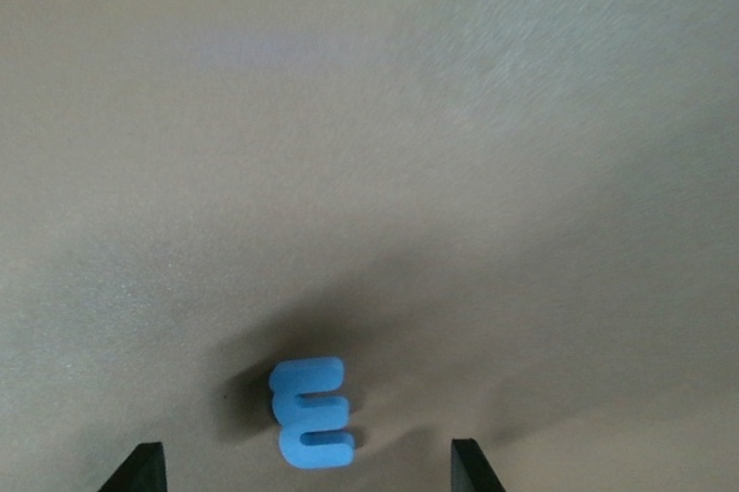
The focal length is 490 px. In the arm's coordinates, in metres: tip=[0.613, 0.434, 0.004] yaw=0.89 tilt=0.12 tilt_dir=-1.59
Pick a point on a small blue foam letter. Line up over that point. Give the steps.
Small blue foam letter: pixel (315, 443)
Spot straight below the gripper: (309, 447)
Offset right in the image ≈ 0.002 m
Offset up in the image ≈ 0.003 m
Image right, in the arm's axes = (cos(yaw), sin(yaw)) = (cos(0.89), sin(0.89)) = (0.629, 0.777)
Image up, in the arm's axes = (-sin(yaw), cos(yaw)) = (-0.777, 0.629)
Move = offset right * image right + offset up * image up = 0.002 * (0.629, 0.777) + 0.003 * (-0.777, 0.629) = (-0.001, 0.003) m
Target = tip + move = (0.613, 0.434) + (-0.001, 0.003) = (0.612, 0.437) m
Length of the move = sqrt((-0.001)^2 + 0.003^2) = 0.003 m
Lined up before moving (within 0.02 m)? 0.003 < 0.02, so yes
